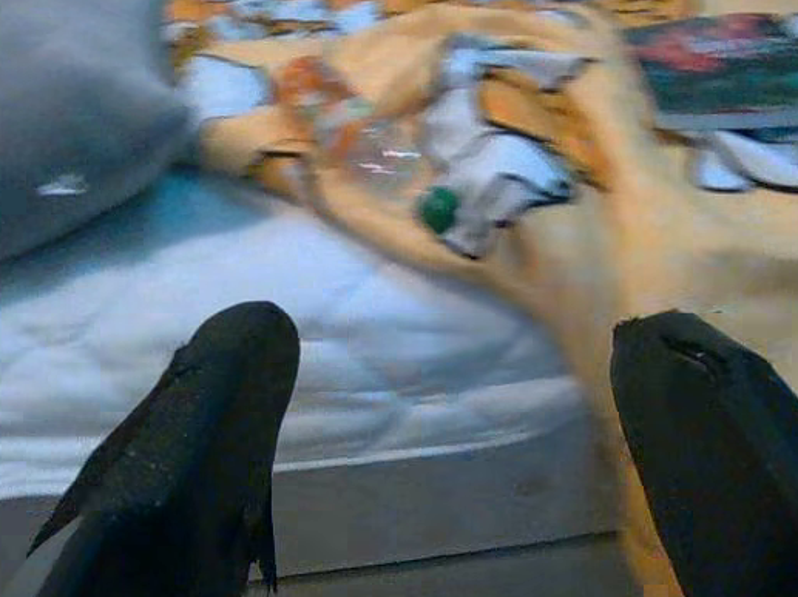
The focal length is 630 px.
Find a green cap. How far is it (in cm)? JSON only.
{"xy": [439, 204], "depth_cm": 41.8}
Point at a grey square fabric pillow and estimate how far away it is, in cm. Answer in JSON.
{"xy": [45, 111], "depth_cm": 42.0}
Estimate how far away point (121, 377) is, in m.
0.449
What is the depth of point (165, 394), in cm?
7.2
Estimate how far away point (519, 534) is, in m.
0.567
